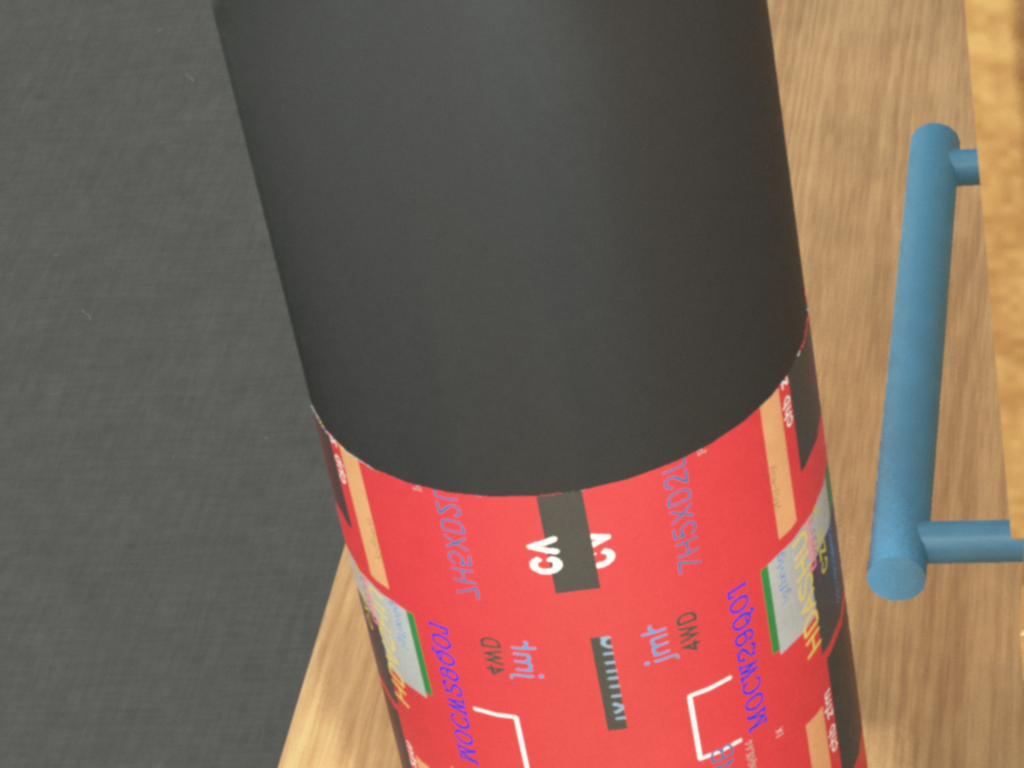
how far between point (400,94) and point (362,228)
Use mm. Number only.
28
How much more depth does point (218,63) have than point (362,228) in mm? Number only.
2135
I want to know how far point (687,238) is from point (218,63). Use mm. Number only.
2161
How much distance separates the camera from point (297,406) in mm? Number only.
2228
Estimate how far from the lens point (86,440) is. Use mm. Number only.
2236
What's the z-distance of point (400,94) from the camera in mm? Number only.
472
Not the pixel distance, the real one: how far is point (719,241) from point (86,440) in mm? Number only.
1767
Along the viewing direction, how far away is point (687,238) in mm? Number only.
497
